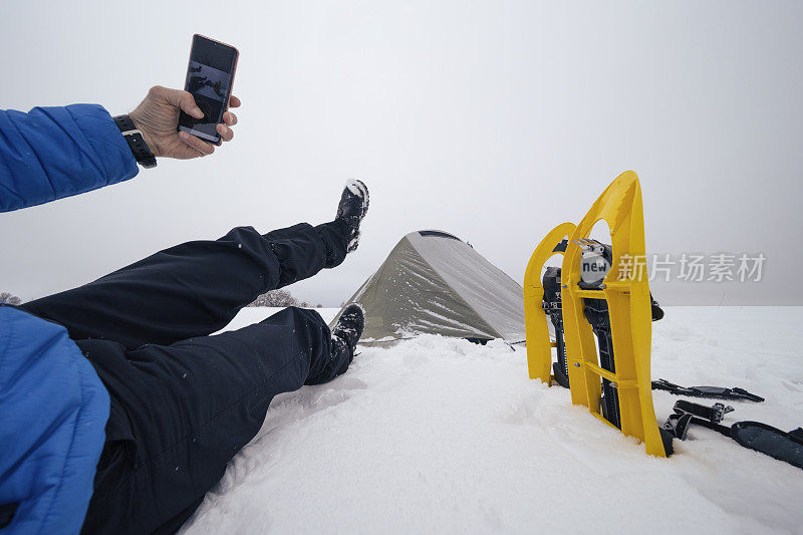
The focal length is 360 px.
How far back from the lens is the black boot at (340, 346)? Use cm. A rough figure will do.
That's 99 centimeters.
